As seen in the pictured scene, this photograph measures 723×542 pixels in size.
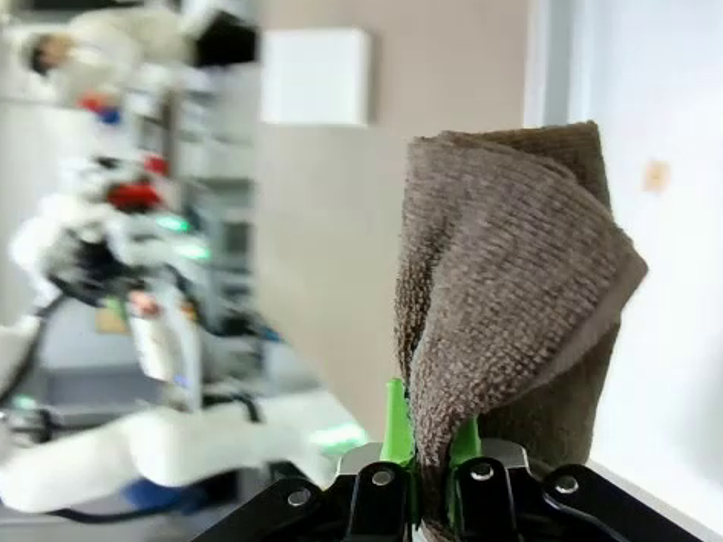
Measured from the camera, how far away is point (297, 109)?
0.593m

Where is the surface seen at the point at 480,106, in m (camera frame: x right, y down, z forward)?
(0.092, -0.125, 0.411)

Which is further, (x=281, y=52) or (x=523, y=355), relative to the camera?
(x=281, y=52)

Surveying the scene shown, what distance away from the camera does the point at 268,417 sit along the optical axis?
2.955 feet

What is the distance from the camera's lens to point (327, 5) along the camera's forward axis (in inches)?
26.54

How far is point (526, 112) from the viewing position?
0.366 m

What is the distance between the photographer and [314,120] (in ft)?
1.932

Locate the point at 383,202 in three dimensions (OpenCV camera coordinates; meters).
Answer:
(0.023, -0.068, 0.560)

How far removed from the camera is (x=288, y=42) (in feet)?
1.909

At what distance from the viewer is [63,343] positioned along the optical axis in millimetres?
5414

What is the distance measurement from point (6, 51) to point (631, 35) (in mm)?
6086

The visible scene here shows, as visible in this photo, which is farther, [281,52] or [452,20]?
[281,52]

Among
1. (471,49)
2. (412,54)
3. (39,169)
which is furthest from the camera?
(39,169)

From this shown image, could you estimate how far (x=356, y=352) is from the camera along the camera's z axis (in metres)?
0.635

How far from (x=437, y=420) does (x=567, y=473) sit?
0.098 feet

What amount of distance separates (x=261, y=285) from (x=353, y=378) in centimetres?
40.1

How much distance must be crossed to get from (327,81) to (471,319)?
508 mm

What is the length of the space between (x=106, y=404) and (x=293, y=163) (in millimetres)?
5372

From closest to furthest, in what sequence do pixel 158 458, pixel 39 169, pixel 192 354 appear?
1. pixel 158 458
2. pixel 192 354
3. pixel 39 169

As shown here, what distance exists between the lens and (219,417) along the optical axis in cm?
87.4

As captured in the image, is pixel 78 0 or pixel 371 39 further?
pixel 78 0

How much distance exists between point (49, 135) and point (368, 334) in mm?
5511

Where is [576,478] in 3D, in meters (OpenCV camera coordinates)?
(0.041, 0.039, 0.096)
